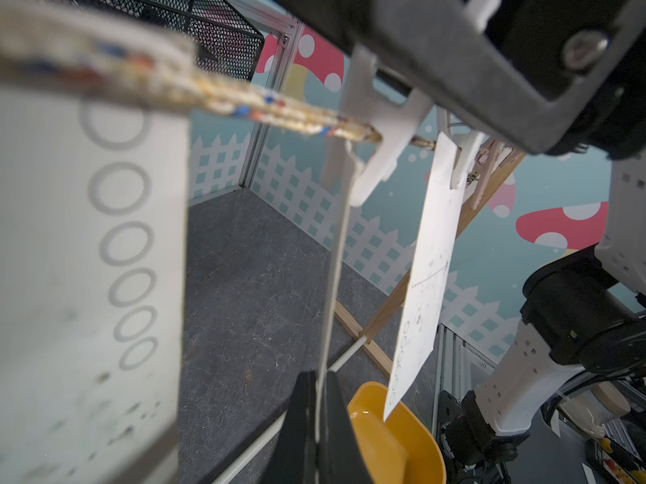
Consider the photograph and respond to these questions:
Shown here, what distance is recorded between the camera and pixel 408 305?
178 millimetres

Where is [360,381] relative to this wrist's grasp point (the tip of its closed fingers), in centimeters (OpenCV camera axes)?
(7.5, 20.6, 43.9)

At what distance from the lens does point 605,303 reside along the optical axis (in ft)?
0.911

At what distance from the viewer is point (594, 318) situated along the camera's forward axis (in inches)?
10.82

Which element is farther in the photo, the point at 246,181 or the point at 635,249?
the point at 246,181

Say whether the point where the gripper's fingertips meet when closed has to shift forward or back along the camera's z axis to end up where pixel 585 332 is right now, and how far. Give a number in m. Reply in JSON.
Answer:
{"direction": "forward", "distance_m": 0.180}

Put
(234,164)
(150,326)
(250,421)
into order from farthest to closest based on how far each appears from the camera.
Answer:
(234,164) > (250,421) > (150,326)

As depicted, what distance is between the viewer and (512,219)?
2.045 ft

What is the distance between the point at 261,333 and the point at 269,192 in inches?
19.55

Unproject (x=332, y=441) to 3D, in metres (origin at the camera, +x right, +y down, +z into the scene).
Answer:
(0.002, 0.044, 0.065)

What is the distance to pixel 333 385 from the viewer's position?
0.086m

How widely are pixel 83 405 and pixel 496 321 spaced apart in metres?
0.845

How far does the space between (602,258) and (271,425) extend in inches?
17.64

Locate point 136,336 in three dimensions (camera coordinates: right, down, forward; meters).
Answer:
(-0.045, 0.021, 0.064)

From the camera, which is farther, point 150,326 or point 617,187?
point 617,187

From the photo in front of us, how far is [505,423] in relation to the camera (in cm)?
41.5

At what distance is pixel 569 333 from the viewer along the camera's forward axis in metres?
0.290

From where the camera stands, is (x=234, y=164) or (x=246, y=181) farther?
(x=246, y=181)

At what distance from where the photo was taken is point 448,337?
29.81 inches

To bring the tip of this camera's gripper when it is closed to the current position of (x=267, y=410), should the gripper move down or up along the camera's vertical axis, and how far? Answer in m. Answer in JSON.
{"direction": "down", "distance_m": 0.196}

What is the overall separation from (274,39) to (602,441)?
48.68 inches

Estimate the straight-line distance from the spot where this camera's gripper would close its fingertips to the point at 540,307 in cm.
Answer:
34.0

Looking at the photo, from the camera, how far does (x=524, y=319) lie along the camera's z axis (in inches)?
13.84

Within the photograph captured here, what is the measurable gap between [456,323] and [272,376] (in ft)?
1.799

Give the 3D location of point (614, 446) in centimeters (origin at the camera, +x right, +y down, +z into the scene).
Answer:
(72.4, 47.7, 70.9)

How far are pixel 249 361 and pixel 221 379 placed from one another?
0.054 meters

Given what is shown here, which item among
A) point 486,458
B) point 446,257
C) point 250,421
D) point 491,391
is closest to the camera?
point 446,257
